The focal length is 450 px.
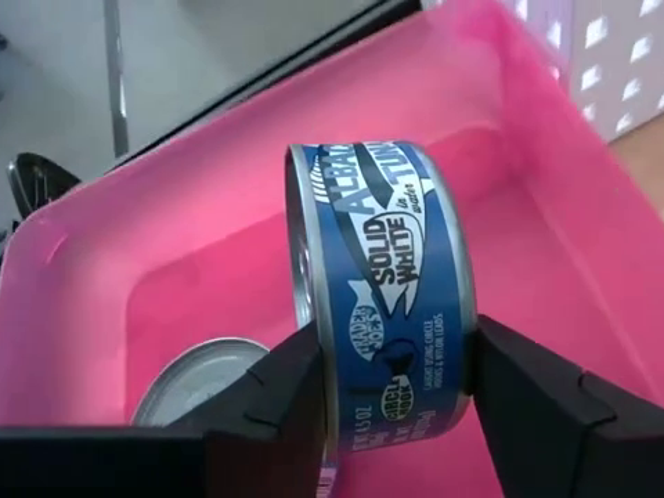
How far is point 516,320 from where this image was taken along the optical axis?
0.594 ft

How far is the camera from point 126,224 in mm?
255

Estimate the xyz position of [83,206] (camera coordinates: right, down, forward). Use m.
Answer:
(-0.126, -0.021, 0.235)

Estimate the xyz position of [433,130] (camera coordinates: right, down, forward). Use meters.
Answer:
(0.055, -0.064, 0.238)

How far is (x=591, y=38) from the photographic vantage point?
0.141 meters

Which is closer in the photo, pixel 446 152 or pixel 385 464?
pixel 385 464

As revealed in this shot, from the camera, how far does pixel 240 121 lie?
21.1 centimetres

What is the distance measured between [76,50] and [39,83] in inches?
10.47

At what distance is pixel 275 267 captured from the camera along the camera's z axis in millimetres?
243

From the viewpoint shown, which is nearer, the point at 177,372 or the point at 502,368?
the point at 502,368

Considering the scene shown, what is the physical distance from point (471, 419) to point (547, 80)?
12.9cm

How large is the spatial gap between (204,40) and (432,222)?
7.376 ft

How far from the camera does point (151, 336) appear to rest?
0.256m

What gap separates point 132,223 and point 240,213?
0.059 metres

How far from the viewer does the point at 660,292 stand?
0.123m

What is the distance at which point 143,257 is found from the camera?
0.906ft

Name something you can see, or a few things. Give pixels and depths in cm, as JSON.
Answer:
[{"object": "blue tuna can", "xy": [379, 277], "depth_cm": 8.8}]

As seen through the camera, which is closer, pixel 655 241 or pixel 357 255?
pixel 357 255
